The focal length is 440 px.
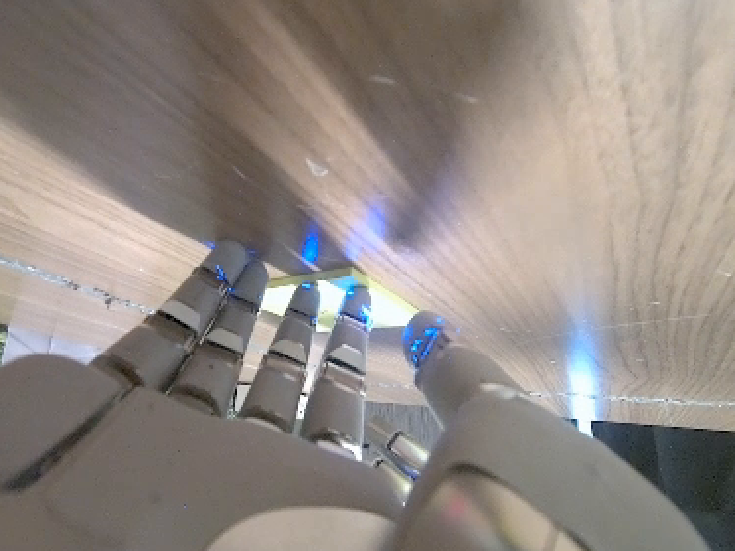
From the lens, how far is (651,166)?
3.38 inches

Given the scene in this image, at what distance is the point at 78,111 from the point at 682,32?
0.084 meters

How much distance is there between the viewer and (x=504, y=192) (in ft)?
0.305

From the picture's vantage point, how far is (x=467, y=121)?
0.074 metres

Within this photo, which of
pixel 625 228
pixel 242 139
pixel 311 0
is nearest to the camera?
pixel 311 0

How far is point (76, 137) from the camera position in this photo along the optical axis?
0.242 ft

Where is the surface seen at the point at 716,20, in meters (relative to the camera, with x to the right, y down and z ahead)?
(0.039, -0.026, 0.061)

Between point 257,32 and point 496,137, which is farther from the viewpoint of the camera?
point 496,137

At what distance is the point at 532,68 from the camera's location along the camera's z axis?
0.214ft

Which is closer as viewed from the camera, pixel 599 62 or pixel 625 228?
pixel 599 62

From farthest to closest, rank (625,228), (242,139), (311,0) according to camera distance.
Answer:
(625,228)
(242,139)
(311,0)

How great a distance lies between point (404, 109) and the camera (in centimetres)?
7.1

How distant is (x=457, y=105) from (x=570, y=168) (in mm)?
27

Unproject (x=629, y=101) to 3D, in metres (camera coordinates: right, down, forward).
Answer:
(0.035, -0.022, 0.071)

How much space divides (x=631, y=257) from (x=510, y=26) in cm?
8.0

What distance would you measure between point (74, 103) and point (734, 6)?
3.42 inches

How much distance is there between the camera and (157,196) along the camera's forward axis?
0.092 m

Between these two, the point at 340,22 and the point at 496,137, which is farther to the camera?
the point at 496,137

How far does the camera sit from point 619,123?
7.6cm

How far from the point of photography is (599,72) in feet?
0.218

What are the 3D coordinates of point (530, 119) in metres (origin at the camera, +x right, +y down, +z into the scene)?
(0.023, -0.021, 0.074)
